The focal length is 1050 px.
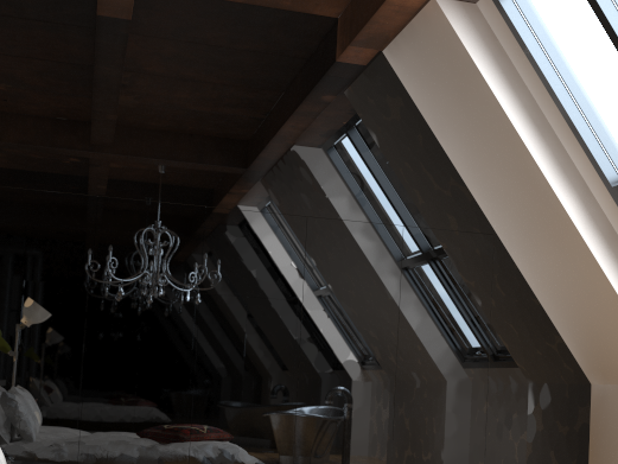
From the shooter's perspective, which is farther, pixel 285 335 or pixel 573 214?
pixel 285 335

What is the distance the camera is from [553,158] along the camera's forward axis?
620 centimetres

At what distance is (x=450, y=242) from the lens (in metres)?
7.15

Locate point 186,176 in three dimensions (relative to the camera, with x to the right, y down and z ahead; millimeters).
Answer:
(-769, -350, 6843)

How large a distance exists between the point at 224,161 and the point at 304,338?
4.10 feet

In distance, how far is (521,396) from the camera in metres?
7.12

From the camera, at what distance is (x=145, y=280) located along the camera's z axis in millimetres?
6702

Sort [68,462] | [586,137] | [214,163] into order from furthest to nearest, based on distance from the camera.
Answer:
[214,163], [68,462], [586,137]

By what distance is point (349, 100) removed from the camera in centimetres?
714

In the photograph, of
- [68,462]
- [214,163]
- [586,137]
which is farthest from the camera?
[214,163]

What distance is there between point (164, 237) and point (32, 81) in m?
1.23

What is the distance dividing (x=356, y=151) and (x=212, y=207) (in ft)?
3.39

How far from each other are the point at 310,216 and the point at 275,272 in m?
0.44

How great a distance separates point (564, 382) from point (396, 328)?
1.28m

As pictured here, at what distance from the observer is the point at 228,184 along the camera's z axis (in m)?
6.89

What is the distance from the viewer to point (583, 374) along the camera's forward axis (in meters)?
7.24

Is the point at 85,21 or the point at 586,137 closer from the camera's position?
the point at 586,137

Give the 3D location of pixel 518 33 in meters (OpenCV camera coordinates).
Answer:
(1.19, -1.12, 5.96)

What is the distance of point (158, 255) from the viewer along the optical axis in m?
6.74

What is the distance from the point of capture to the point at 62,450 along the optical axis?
6468 millimetres

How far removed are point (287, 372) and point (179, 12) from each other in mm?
2410

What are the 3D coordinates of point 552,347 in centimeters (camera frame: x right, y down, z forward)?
(170, 80, 721)

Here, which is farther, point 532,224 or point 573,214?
point 532,224
